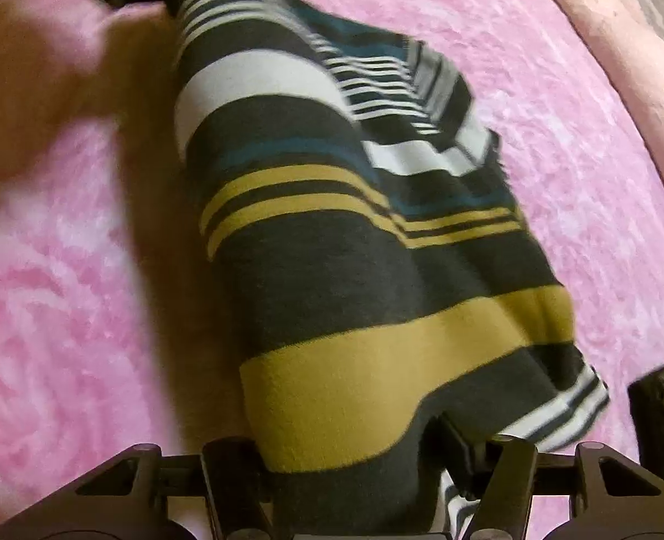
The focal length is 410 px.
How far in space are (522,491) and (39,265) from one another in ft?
0.524

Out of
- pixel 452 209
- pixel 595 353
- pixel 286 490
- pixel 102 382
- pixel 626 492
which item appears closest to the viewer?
pixel 626 492

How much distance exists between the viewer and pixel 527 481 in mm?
68

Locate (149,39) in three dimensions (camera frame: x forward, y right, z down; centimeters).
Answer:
(17.3, -9.4, -11.9)

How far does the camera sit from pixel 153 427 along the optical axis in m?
0.122

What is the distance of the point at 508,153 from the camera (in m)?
0.318

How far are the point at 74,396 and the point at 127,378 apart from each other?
20 millimetres

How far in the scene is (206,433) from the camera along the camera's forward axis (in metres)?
0.129

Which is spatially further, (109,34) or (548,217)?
(548,217)

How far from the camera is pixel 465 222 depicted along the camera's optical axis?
19.1 centimetres

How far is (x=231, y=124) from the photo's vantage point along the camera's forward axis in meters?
0.114

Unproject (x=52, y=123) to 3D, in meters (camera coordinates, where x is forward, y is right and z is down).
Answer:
(0.139, -0.119, -0.065)

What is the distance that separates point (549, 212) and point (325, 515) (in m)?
0.321

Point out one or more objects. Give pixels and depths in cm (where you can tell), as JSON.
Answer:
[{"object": "garment", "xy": [370, 269]}, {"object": "blanket", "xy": [39, 325], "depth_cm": 11.6}]

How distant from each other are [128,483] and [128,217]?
0.335 feet

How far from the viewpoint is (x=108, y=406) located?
0.118m

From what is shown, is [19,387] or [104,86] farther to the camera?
[104,86]

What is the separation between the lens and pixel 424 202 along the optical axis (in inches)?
7.56
